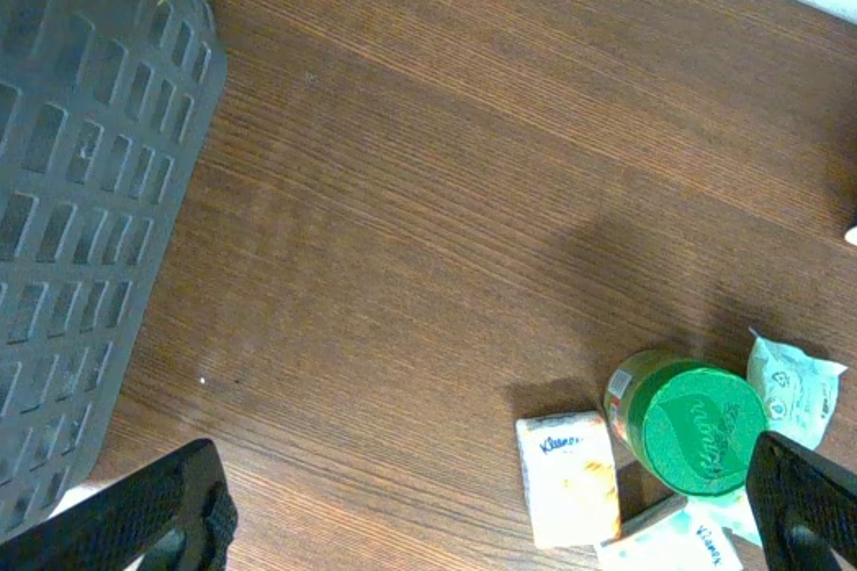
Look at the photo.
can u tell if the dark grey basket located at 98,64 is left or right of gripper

Left.

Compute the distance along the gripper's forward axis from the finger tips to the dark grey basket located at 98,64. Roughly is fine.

17 cm.

